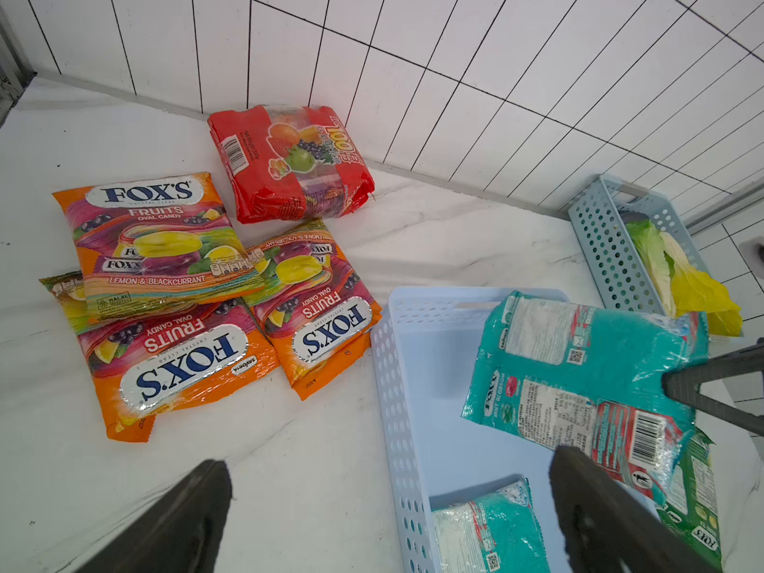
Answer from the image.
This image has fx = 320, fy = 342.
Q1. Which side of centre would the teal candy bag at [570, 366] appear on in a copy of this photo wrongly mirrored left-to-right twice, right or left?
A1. right

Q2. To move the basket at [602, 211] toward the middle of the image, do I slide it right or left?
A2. left

